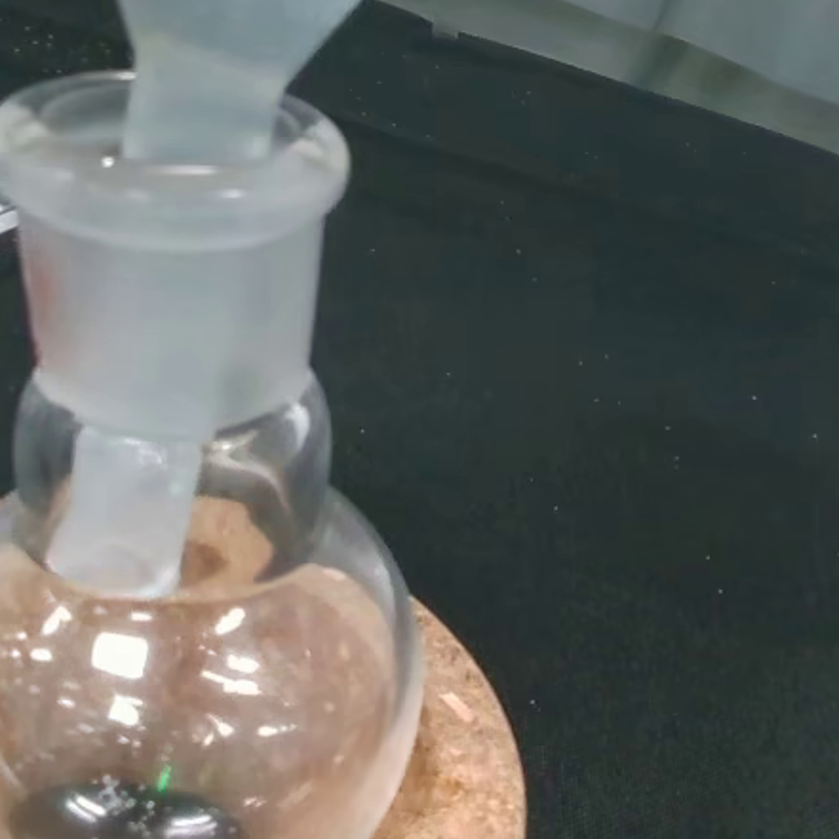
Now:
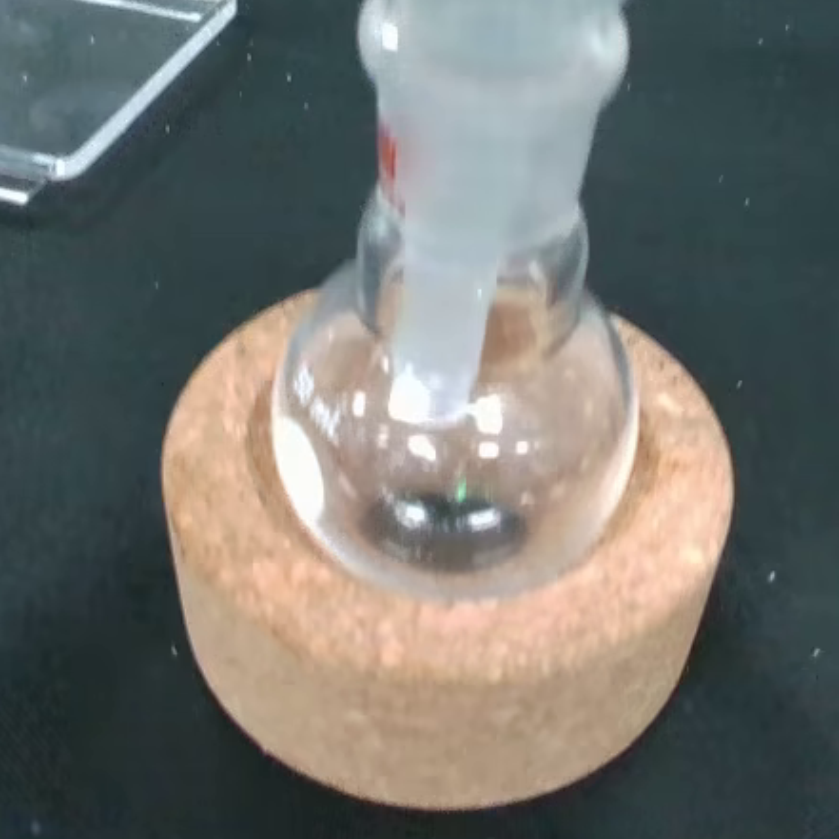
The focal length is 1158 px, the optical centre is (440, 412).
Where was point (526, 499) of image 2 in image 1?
[252, 799]
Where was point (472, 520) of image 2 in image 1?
[176, 819]
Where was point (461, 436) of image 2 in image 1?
[181, 699]
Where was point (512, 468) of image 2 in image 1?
[236, 753]
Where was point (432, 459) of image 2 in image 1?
[134, 726]
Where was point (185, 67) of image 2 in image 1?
out of view
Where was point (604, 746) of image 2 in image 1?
out of view
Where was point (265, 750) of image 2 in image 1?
out of view
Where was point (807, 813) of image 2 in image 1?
out of view
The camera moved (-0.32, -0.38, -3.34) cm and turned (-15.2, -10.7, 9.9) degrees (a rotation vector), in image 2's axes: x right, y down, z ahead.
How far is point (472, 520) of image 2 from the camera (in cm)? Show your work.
Same point in image 1: (176, 819)
Lens distortion: small
Corrected for the turn = (176, 819) rotated by (15.2, 10.7, -9.9) degrees = (448, 510)
Parallax in x = 448 - 472 = -24 px
Pixels from centre = 448 - 440 = 8 px
Depth = (focal length · move right - pixels from centre · move ahead) / parallax = (1158 · (-0.32) - 8 · (-3.34)) / (-24) = (-370.56 - (-26.72)) / (-24) = -343.84 / (-24) = 14.3 cm
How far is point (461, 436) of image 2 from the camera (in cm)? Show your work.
Same point in image 1: (181, 699)
Lens distortion: small
Corrected for the turn = (181, 699) rotated by (15.2, 10.7, -9.9) degrees = (430, 404)
Parallax in y = 404 - 436 = -32 px
Pixels from centre = 404 - 412 = -8 px
Depth = (focal length · move down - pixels from centre · move ahead) / parallax = (1158 · (-0.38) - (-8) · (-3.34)) / (-32) = (-440.04 - 26.72) / (-32) = -466.76 / (-32) = 14.6 cm
